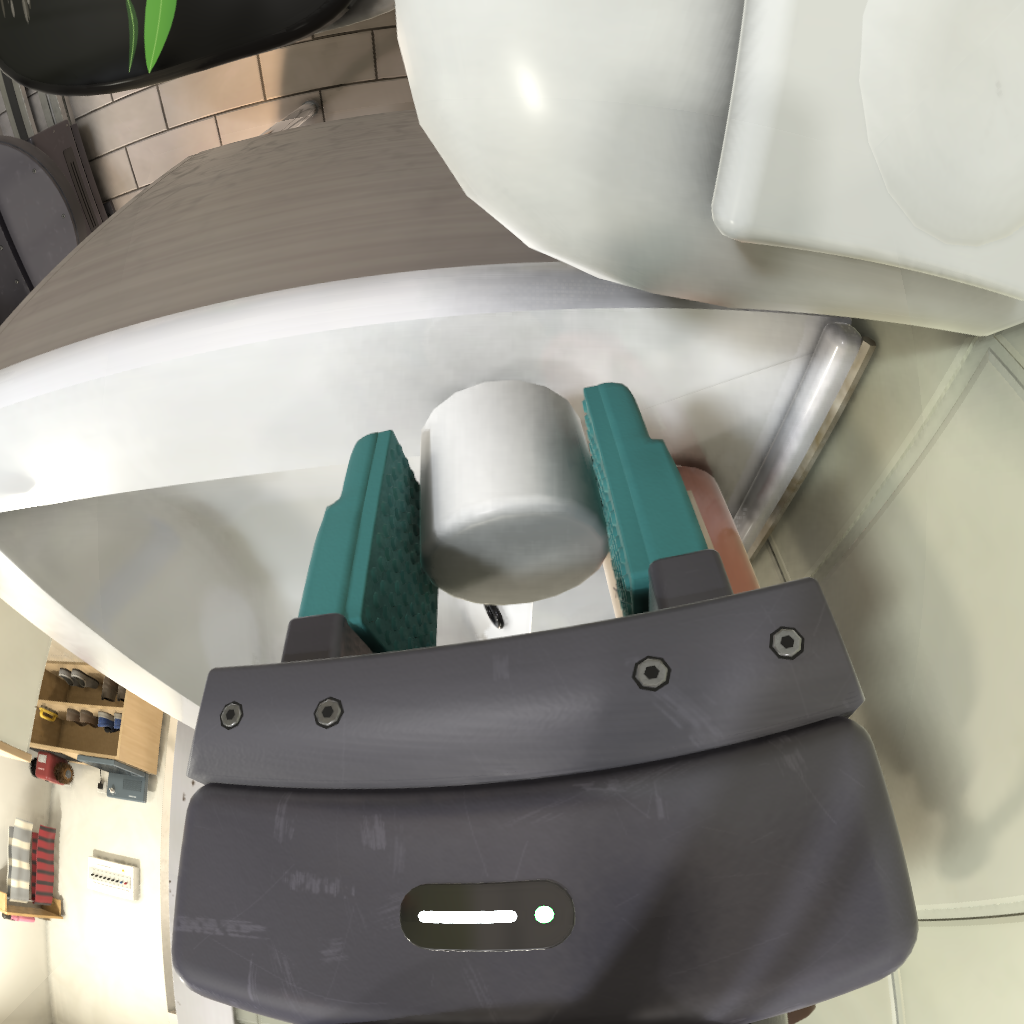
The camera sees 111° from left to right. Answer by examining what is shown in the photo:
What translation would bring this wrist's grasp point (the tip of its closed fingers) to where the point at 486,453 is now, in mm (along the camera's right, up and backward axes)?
(-3, 1, 18)

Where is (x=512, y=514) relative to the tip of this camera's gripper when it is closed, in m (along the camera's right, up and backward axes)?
(0.002, -0.012, 0.025)

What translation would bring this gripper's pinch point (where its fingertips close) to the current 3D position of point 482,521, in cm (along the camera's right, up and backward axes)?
(-0.4, -1.3, 2.5)

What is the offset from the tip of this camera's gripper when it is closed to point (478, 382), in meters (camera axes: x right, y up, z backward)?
(-0.009, 0.030, -0.033)

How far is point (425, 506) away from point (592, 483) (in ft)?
0.13

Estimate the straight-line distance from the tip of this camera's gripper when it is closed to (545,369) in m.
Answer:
0.05

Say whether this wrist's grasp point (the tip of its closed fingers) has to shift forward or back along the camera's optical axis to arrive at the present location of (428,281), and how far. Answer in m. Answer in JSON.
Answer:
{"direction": "forward", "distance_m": 0.018}

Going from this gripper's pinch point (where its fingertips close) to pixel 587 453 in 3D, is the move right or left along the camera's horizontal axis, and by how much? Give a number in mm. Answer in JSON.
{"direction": "right", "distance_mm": 21}

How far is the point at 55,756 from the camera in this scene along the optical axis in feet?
7.17

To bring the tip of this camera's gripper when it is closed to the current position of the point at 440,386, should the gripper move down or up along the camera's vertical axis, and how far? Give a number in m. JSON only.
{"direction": "up", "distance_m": 0.028}

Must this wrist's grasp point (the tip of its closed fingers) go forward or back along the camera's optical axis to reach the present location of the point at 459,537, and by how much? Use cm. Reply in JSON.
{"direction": "back", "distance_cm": 2.1}

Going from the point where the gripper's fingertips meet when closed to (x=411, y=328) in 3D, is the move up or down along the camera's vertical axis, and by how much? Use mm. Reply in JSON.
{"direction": "up", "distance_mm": 42}

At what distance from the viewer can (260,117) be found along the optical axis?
27.56 inches

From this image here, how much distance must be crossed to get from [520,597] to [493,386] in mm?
53

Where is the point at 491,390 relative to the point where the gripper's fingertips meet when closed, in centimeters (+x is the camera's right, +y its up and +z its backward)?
(-0.3, 1.8, 0.6)

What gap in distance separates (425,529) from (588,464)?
1.63 inches

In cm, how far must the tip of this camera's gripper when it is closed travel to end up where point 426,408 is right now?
5.2

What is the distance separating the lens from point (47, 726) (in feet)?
7.85

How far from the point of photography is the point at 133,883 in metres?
1.99

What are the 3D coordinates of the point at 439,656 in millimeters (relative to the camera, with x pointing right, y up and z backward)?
(-10, -19, -69)
